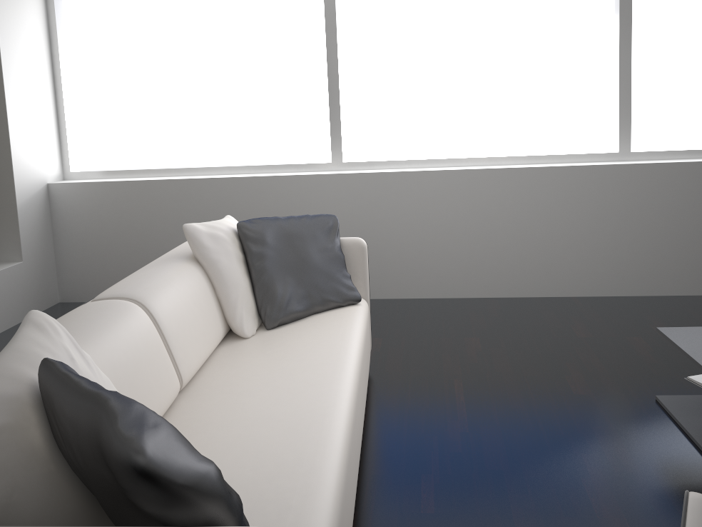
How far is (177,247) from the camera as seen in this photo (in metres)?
2.83

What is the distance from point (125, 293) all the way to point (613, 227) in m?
3.15

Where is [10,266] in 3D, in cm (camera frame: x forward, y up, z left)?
(409, -2, 219)

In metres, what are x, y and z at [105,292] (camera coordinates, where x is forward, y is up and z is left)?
(2.14, -0.09, 0.82)

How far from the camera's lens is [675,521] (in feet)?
6.50

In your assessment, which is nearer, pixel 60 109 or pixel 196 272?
pixel 196 272

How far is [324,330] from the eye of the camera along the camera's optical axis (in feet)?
8.60

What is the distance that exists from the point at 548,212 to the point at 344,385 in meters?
2.48

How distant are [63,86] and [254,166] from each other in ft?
5.02

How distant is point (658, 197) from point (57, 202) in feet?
13.4

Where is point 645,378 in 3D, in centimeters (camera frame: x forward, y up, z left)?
(295, -52, -135)

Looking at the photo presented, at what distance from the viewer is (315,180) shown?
422 centimetres

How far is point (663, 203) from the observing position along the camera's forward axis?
3992 millimetres

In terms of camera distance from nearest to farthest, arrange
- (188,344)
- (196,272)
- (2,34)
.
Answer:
(188,344)
(196,272)
(2,34)

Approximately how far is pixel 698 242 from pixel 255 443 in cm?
341

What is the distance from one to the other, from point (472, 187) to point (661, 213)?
1.21 meters

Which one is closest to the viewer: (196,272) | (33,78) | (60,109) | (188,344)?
(188,344)

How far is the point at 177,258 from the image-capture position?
2.57m

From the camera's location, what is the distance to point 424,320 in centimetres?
387

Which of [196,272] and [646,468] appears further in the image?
[196,272]

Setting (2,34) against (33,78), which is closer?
(2,34)

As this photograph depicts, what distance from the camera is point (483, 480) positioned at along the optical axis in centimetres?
223

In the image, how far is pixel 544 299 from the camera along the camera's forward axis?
4.17m
